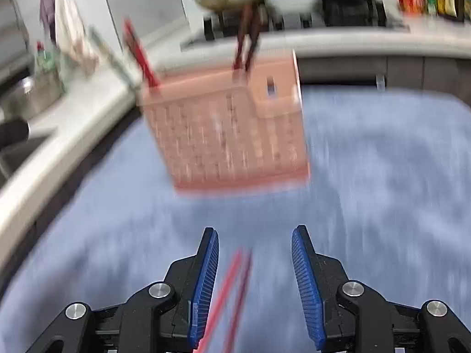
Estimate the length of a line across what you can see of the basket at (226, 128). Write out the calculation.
True span ≈ 17.5 cm
Edges: (153, 134), (301, 115)
Span in pixels = √((301 - 153)² + (134 - 115)²) = 149 px
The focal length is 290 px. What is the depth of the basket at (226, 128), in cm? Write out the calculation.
Depth = focal length × true span / span in pixels = 290 × 17.5 / 149 = 34.1 cm
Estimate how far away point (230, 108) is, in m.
0.30
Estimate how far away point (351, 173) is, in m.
0.34
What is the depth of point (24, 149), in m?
0.56
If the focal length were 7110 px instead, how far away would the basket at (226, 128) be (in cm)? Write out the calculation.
Depth = focal length × true span / span in pixels = 7110 × 17.5 / 149 = 835.1 cm
